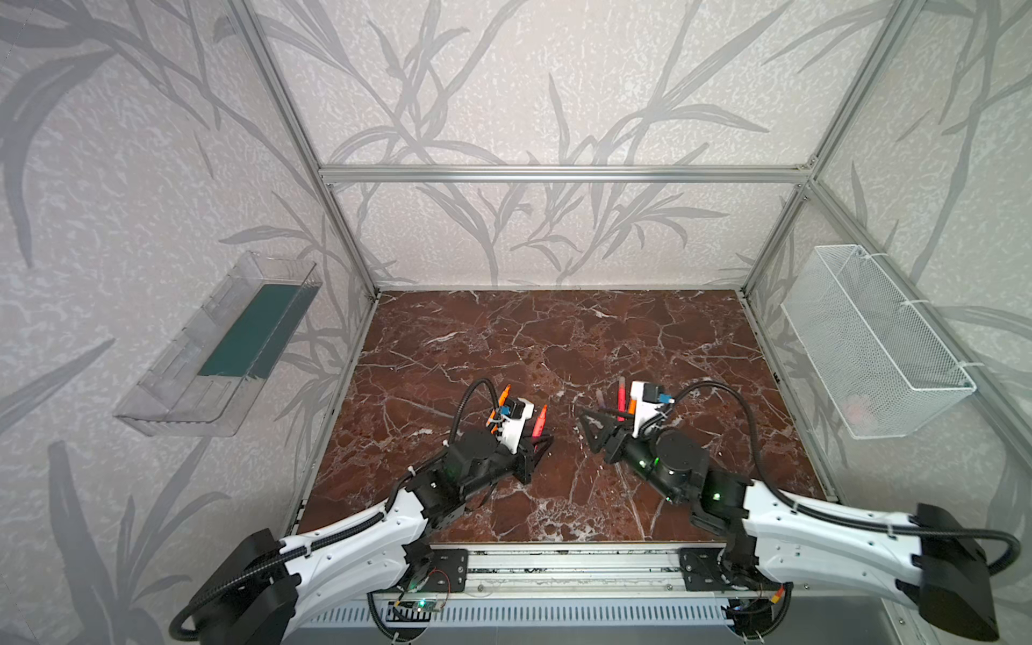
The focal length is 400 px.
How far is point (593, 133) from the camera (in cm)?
91.9
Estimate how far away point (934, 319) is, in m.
0.67
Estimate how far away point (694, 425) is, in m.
0.95
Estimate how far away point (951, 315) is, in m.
0.67
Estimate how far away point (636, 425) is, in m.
0.65
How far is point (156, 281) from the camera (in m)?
0.58
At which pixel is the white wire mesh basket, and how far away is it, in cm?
(882, 366), 64.2 cm
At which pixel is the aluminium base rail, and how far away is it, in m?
(701, 574), 0.745 m
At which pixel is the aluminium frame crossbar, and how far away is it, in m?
(509, 174), 0.975 m
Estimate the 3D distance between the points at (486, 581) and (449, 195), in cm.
87.7
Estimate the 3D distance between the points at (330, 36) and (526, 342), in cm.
78.8
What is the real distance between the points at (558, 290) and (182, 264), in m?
0.87
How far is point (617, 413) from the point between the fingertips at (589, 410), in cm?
5.1
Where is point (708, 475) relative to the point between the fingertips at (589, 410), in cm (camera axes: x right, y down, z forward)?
16.6, 7.2, -12.7
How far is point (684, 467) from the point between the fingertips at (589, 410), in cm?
22.6
